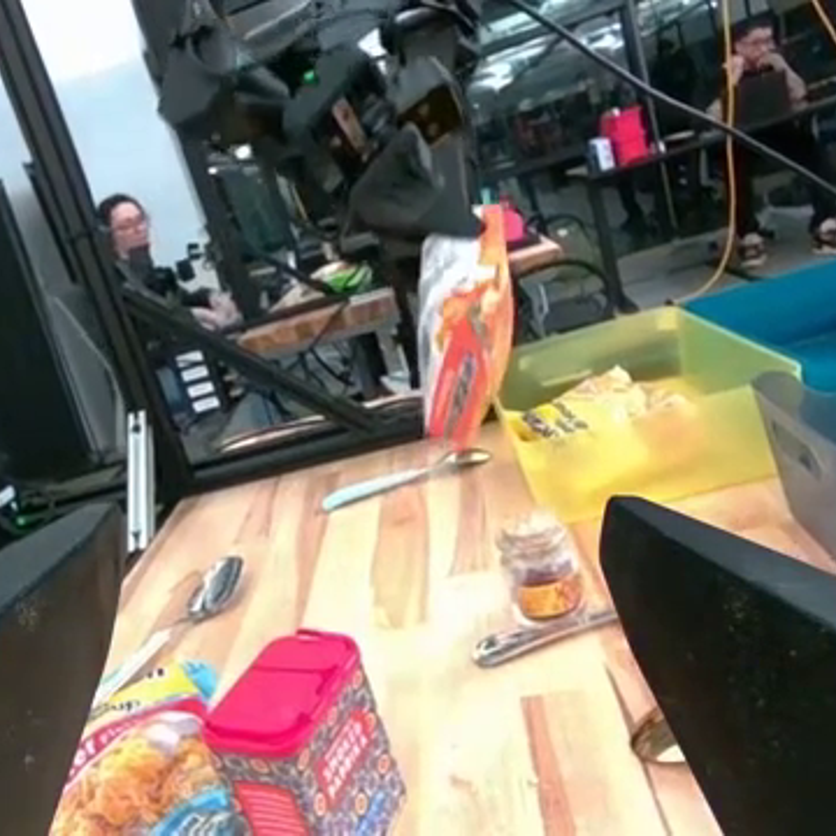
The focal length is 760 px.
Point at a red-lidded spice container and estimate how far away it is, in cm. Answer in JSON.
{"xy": [296, 734], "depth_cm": 27.7}
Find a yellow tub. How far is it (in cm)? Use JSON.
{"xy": [688, 451], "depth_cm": 48.9}
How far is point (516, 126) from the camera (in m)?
3.99
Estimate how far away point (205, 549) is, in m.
0.68
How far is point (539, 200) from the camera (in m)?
4.06
